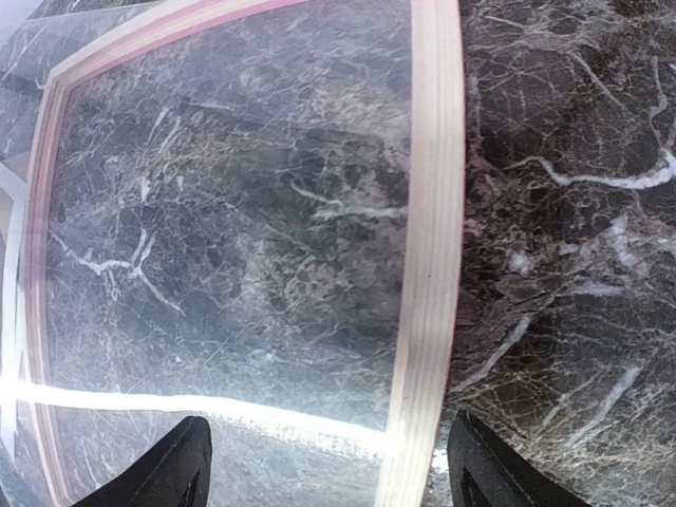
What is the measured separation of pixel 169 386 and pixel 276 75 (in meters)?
0.176

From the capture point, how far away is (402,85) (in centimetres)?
13.7

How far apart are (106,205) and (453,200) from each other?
0.694ft

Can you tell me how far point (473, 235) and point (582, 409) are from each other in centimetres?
8.3

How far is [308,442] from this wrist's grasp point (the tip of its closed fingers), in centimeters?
6.7

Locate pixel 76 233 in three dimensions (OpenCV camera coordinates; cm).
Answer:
(-18.7, -1.5, 22.4)

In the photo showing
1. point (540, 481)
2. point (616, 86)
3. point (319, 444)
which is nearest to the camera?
point (540, 481)

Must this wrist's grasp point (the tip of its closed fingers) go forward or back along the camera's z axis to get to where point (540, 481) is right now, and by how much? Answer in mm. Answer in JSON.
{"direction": "back", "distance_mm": 39}

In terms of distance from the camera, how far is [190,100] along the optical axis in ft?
0.596

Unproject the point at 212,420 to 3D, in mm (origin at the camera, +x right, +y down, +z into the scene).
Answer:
(-61, 88, 172)

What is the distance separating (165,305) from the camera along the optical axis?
0.605 ft

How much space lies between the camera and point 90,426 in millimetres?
222

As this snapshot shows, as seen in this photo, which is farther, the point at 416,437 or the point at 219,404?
the point at 219,404

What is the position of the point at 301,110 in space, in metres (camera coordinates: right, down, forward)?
(-0.012, -0.065, 0.155)

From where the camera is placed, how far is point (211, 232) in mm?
172

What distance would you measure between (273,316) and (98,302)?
0.465ft

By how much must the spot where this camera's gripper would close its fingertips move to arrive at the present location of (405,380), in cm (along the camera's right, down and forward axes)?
(2.9, -0.3, 3.8)

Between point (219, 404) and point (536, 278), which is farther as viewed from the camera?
point (219, 404)

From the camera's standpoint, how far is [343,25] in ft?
0.485

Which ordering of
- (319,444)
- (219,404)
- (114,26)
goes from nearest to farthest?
(319,444)
(219,404)
(114,26)

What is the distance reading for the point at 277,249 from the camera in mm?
158

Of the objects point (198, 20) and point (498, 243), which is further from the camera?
point (198, 20)

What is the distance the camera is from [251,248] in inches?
6.41

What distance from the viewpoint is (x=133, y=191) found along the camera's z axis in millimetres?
197

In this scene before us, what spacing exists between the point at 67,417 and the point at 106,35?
0.327m

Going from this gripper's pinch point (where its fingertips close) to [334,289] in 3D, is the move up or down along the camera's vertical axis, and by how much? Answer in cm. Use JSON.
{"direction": "up", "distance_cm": 3.7}
